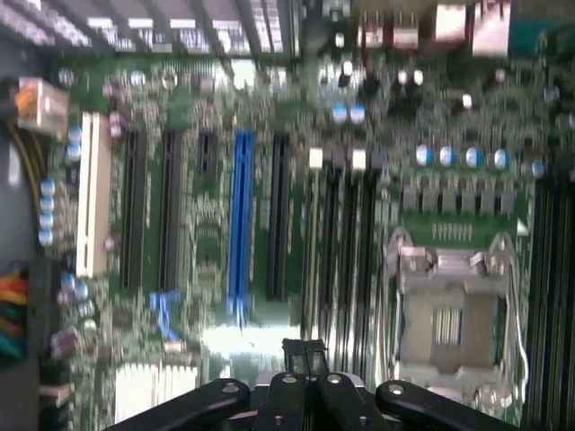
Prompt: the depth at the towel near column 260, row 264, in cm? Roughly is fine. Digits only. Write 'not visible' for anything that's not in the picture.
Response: not visible

Prompt: From the camera, how far is point column 67, row 408, in cm? Roughly is fine. Digits only.
Response: 20

Prompt: Report the depth value at point column 112, row 358. Measure in cm. Roughly is fine. Digits only.
Response: 20

Prompt: Find the depth of the motherboard near column 206, row 224. Measure in cm. Roughly is fine. Digits only. Write 'not visible' for anything that's not in the picture.
Response: 20

